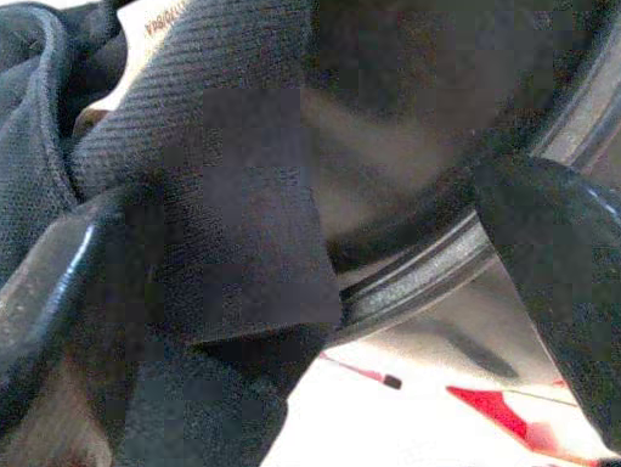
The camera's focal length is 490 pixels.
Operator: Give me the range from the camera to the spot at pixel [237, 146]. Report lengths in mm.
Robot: Somewhere near 98 mm.
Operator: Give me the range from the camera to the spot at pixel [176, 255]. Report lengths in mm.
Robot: Somewhere near 104 mm.
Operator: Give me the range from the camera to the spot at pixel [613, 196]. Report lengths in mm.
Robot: Somewhere near 74 mm.
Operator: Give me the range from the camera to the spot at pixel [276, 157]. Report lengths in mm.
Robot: Somewhere near 104 mm.
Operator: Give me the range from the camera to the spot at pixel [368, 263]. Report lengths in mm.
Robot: Somewhere near 154 mm.
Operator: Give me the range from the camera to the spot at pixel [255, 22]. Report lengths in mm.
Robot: Somewhere near 84 mm.
